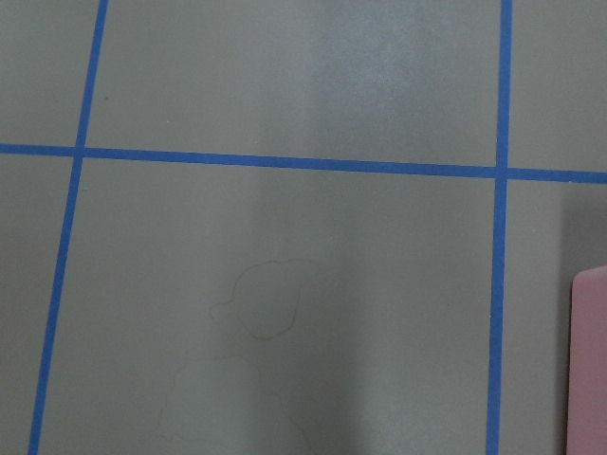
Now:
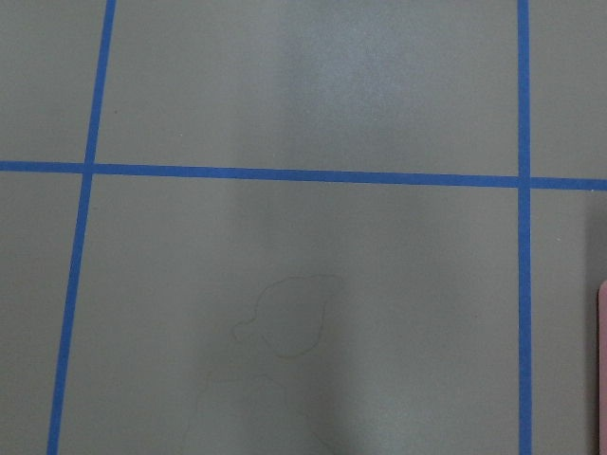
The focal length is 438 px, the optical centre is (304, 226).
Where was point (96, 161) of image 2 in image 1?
[86, 145]
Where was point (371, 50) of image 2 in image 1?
[354, 41]
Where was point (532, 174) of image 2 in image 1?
[510, 165]
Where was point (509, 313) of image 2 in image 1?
[481, 302]
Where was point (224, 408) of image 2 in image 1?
[199, 386]
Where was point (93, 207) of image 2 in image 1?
[82, 189]
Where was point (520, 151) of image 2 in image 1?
[498, 142]
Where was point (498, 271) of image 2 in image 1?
[472, 260]
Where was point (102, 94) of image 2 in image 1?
[95, 81]
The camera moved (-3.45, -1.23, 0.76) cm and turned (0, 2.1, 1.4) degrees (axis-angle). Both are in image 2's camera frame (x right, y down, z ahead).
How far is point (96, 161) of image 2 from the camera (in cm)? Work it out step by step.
In image 1: (86, 145)
Lens distortion: small
Without the rotation = (86, 145) rotated by (0, -2.1, -1.4) degrees = (64, 149)
Shift in x = 64 - 96 = -32 px
Pixels from centre = 64 - 304 = -240 px
Depth = (focal length · move right - pixels from centre · move ahead) / shift = (438 · (-3.45) - (-240) · 0.76) / (-32) = (-1511.1 - (-182.4)) / (-32) = -1328.7 / (-32) = 41.5 cm
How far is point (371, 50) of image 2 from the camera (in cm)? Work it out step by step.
In image 1: (354, 41)
Lens distortion: small
Without the rotation = (354, 41) rotated by (0, -2.1, -1.4) degrees = (333, 41)
Shift in x = 333 - 371 = -38 px
Pixels from centre = 333 - 304 = 29 px
Depth = (focal length · move right - pixels from centre · move ahead) / shift = (438 · (-3.45) - 29 · 0.76) / (-38) = (-1511.1 - 22.04) / (-38) = -1533.14 / (-38) = 40.3 cm
